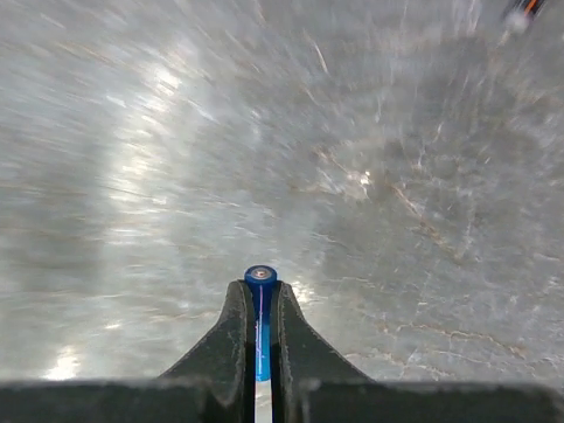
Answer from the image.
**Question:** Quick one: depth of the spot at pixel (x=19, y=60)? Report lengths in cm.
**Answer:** 20.7 centimetres

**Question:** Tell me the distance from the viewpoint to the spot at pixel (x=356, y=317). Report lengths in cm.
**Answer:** 22.8 centimetres

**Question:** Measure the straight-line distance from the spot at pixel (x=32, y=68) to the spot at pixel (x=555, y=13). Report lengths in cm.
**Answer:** 22.6 centimetres

